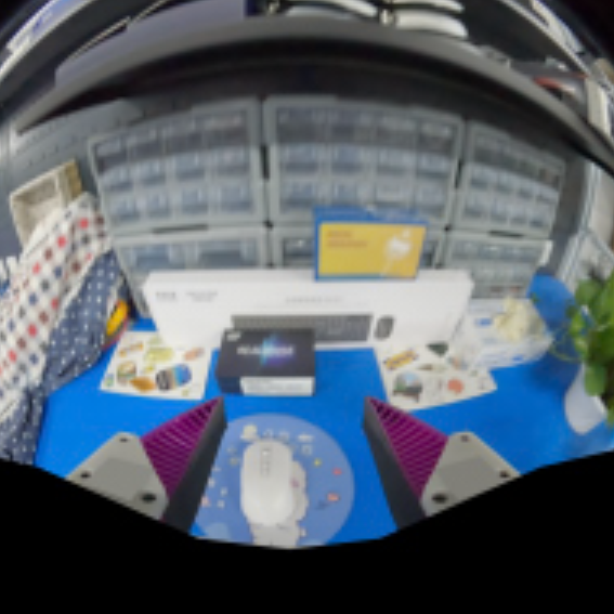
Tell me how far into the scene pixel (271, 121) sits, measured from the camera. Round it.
around 30 centimeters
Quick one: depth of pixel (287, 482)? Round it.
around 30 centimeters
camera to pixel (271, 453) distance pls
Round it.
around 33 centimeters
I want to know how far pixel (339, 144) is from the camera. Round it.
around 33 centimeters
